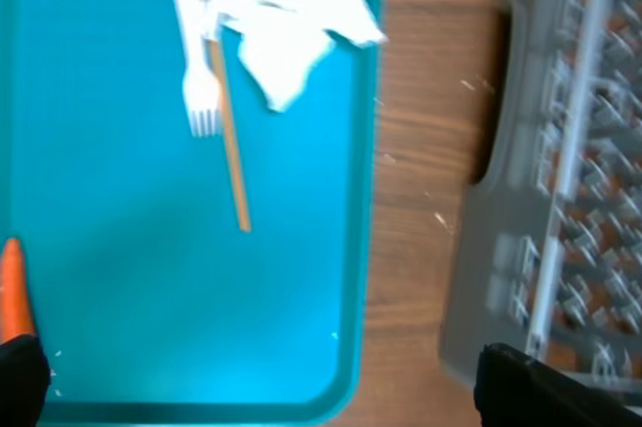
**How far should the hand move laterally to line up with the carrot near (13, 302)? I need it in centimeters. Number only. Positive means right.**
-19.2

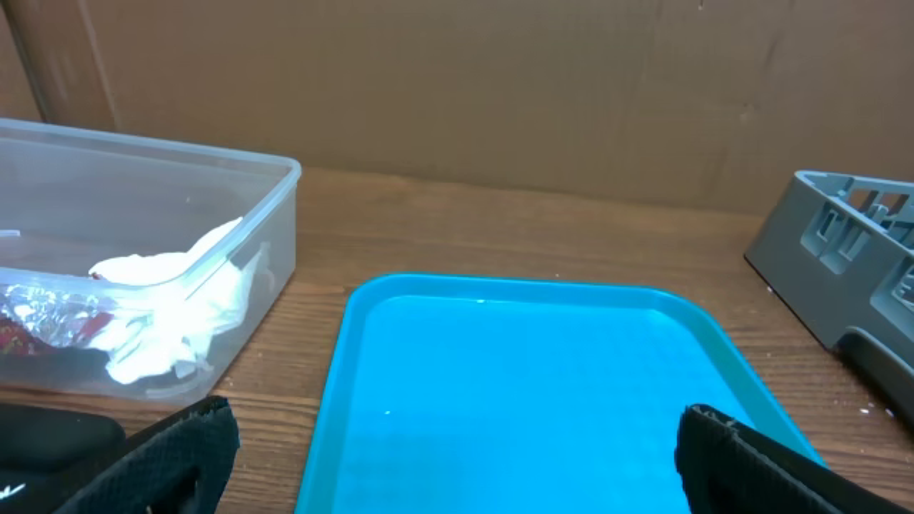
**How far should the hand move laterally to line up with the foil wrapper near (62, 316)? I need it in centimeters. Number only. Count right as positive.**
-22.1

